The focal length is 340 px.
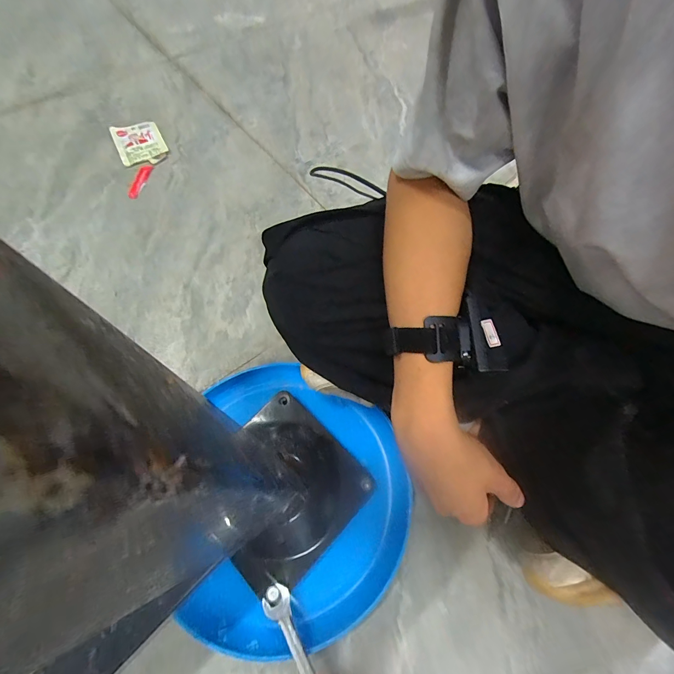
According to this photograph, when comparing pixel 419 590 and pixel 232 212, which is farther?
pixel 232 212

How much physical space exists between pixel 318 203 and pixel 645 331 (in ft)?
1.667

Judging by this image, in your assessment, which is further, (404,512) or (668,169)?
(404,512)

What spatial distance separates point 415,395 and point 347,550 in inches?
8.92

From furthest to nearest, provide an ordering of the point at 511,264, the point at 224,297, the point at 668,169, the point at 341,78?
the point at 341,78, the point at 224,297, the point at 511,264, the point at 668,169

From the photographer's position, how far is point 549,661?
1.136 ft

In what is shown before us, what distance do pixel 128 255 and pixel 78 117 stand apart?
0.422m

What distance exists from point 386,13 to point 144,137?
781 mm

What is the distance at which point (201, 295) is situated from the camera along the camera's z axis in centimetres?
53.0

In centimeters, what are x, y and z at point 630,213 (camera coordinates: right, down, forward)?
(17.6, -7.4, 20.5)

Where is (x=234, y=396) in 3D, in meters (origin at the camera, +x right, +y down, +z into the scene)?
(-0.133, 0.077, 0.445)

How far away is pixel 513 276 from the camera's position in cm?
33.3

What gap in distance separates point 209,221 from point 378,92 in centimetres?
52.2

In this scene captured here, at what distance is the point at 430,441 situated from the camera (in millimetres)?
257

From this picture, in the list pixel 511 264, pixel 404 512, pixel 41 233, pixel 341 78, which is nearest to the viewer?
pixel 511 264

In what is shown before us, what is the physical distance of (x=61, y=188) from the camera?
623 millimetres

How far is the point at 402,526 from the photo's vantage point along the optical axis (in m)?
0.375

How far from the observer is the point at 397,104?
0.790 metres

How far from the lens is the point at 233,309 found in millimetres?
522

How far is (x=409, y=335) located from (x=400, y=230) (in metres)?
0.089

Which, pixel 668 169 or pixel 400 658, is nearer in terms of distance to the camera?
pixel 668 169

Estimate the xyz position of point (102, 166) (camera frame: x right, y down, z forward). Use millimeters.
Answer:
(-457, -333, 668)

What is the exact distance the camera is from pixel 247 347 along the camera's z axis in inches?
19.52
